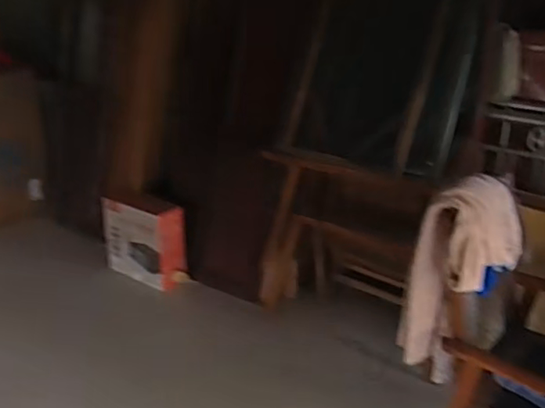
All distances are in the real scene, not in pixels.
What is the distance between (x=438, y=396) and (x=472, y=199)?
795 millimetres

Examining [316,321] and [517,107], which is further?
[316,321]

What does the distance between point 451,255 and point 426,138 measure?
0.87m

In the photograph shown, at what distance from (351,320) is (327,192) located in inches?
24.79

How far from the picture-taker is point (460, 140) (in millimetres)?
2460

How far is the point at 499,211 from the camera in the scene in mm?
1601

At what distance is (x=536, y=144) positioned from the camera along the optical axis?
7.833 ft

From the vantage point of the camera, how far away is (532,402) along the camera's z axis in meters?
1.66

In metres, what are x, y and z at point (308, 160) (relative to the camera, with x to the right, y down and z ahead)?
(0.152, -0.180, 2.436)

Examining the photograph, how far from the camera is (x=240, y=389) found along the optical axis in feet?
7.59

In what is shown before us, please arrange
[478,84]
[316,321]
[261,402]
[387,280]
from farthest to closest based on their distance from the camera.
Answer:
[316,321], [387,280], [478,84], [261,402]

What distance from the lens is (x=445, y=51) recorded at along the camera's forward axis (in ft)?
7.42

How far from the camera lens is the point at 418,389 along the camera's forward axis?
2.05 m

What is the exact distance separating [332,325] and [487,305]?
941 mm

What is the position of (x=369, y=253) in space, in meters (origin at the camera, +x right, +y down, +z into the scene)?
(0.438, 0.223, 2.636)

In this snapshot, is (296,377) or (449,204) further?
(296,377)

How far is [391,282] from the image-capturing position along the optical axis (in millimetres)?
2587

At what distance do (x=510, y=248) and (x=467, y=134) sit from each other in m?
0.91

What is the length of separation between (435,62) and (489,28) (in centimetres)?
27.6

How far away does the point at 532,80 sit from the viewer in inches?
92.75

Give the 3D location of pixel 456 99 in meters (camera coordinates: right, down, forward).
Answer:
(0.739, -0.418, 2.348)

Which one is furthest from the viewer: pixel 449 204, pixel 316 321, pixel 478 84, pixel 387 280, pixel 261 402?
pixel 316 321

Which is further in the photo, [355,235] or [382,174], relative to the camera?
[355,235]
